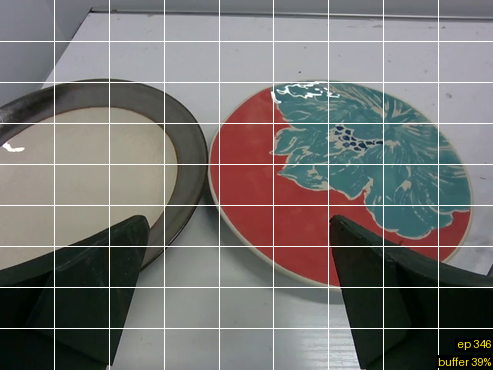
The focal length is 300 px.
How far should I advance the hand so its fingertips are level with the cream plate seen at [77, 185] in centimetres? 9.0cm.
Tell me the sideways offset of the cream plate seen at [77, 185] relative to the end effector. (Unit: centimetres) Left 14.7cm.
